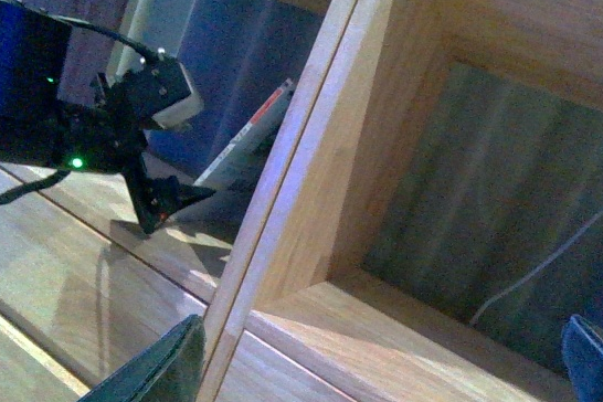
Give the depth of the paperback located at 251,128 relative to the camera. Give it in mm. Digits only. 442
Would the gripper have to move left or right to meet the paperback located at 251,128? left
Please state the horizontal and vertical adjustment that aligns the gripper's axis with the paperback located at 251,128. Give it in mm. left 103; down 61
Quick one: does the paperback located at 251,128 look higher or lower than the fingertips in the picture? higher
